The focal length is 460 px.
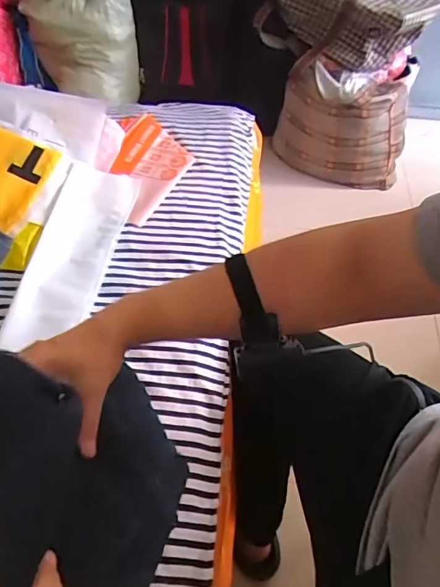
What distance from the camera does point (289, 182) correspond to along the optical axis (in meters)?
1.624

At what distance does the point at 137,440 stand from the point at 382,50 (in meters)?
1.430

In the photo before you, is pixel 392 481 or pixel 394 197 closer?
pixel 392 481

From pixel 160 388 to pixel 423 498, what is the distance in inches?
15.09

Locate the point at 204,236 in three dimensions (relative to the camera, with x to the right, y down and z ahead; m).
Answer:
(-0.028, -0.103, 0.827)

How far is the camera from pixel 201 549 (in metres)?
0.547

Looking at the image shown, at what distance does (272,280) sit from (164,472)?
0.235 metres

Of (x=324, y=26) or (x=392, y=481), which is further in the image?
(x=324, y=26)

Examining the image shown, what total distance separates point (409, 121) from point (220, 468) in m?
1.590

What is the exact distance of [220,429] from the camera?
63.7cm

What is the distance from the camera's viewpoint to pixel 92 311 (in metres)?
0.730

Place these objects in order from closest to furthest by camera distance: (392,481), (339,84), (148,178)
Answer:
(392,481) → (148,178) → (339,84)

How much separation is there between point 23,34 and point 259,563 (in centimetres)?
173.7

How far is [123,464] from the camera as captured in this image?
0.452m

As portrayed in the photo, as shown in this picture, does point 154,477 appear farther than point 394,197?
No

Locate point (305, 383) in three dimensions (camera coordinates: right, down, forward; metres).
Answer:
(0.126, 0.133, 0.679)

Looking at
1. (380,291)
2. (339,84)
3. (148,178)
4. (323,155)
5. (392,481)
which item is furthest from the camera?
(323,155)

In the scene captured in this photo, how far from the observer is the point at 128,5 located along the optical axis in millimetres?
1479

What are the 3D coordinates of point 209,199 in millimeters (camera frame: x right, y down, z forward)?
(-19, -177, 872)

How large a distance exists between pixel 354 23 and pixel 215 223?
94.1cm

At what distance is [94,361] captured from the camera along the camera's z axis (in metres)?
0.425

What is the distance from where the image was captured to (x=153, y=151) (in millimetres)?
947

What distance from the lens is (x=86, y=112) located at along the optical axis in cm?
91.1
